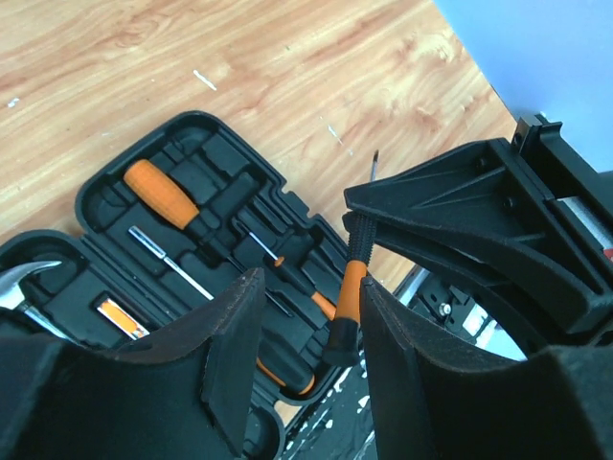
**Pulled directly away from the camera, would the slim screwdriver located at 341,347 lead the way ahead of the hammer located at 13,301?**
No

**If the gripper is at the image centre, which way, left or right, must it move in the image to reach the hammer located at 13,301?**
Left

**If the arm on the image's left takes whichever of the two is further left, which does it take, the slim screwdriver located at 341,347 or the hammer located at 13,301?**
The hammer

